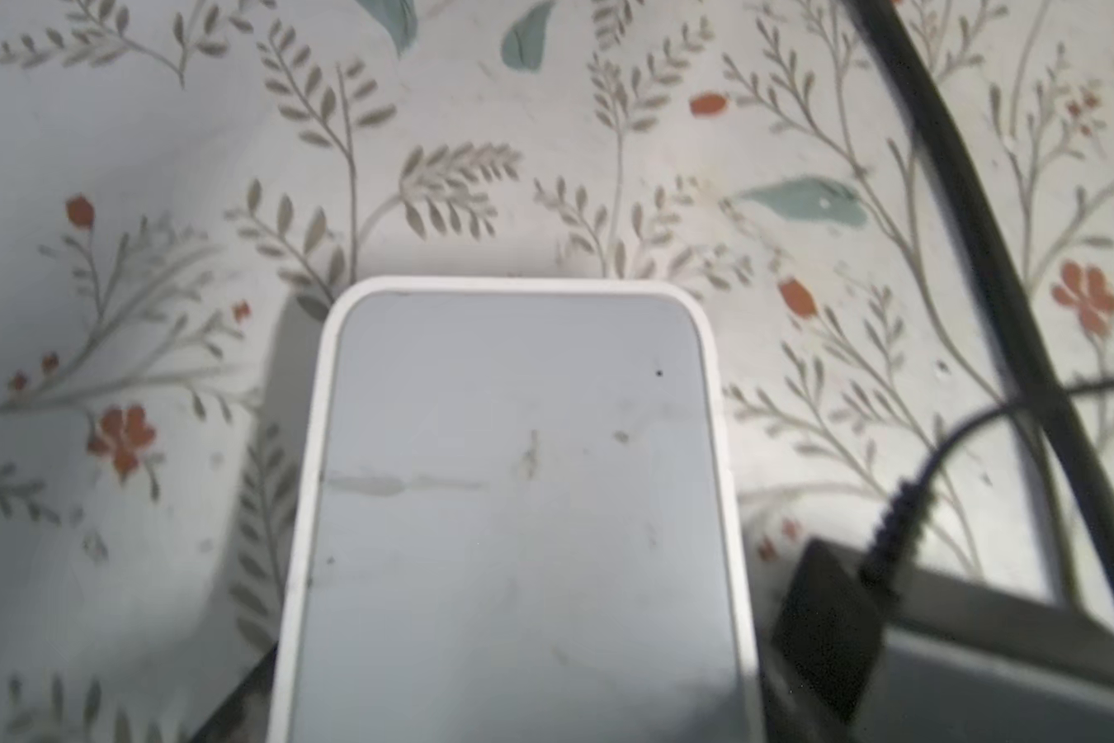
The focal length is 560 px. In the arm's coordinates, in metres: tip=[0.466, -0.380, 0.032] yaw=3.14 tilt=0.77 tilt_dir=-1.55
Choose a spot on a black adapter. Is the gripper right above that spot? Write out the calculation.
Black adapter: pixel (1026, 726)
Spot straight below the gripper: (513, 665)
Error right in the picture ~ 0.070 m
Error up in the picture ~ -0.005 m
Picture right, in the arm's axes = (cos(yaw), sin(yaw)) = (cos(3.14), sin(3.14)) = (-1.000, 0.002)
Picture up, in the arm's axes = (-sin(yaw), cos(yaw)) = (-0.002, -1.000)
Move = error right * picture right + error up * picture up = 0.070 * (-1.000, 0.002) + (-0.005) * (-0.002, -1.000) = (-0.070, 0.005) m
Goal = tip + move = (0.466, -0.380) + (-0.070, 0.005) = (0.396, -0.375) m
Distance to move = sqrt((-0.070)**2 + 0.005**2) = 0.070 m
Lined up (within 0.02 m)? 0.070 >= 0.02, so no
